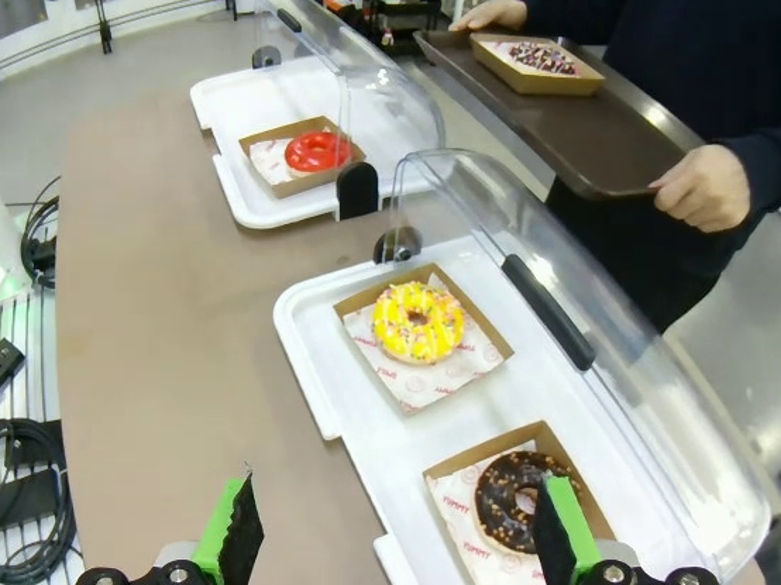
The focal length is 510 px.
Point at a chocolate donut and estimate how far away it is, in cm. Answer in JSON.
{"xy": [518, 471], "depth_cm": 42.1}
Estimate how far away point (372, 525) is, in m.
0.422
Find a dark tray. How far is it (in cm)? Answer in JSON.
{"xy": [608, 143], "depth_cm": 50.2}
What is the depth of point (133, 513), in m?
0.410
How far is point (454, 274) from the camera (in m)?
0.581
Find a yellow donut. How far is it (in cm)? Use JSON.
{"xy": [417, 319], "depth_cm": 51.0}
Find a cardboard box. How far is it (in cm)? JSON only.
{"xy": [527, 82], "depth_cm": 53.7}
